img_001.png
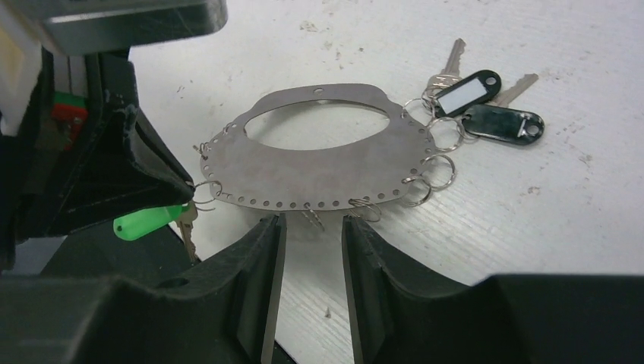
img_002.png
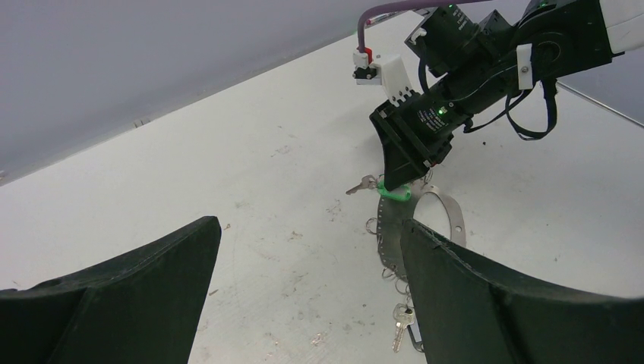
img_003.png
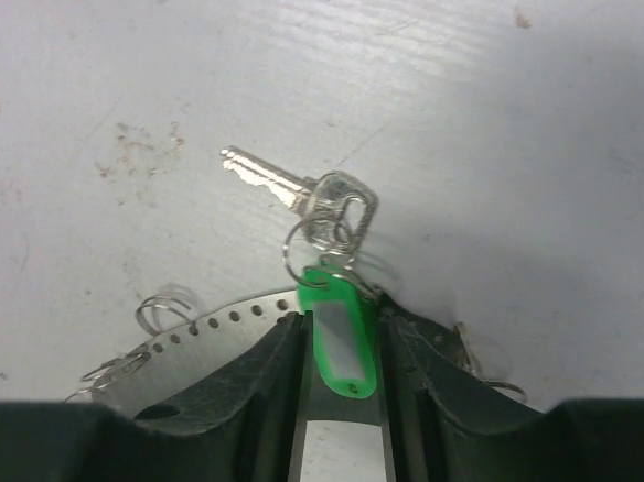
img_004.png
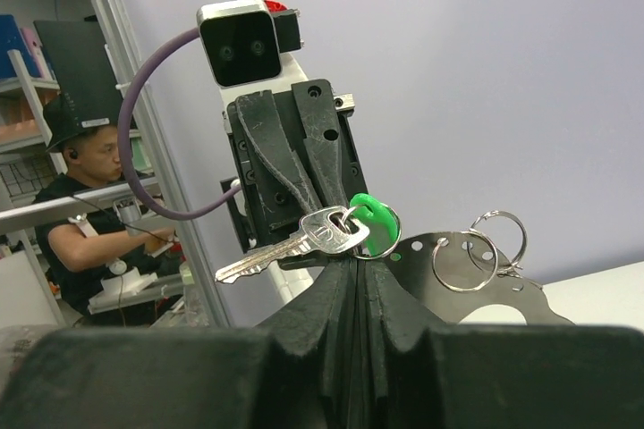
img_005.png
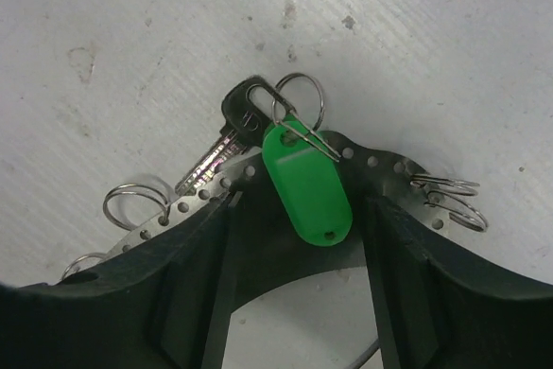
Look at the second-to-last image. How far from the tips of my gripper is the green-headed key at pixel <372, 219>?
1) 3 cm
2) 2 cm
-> 2) 2 cm
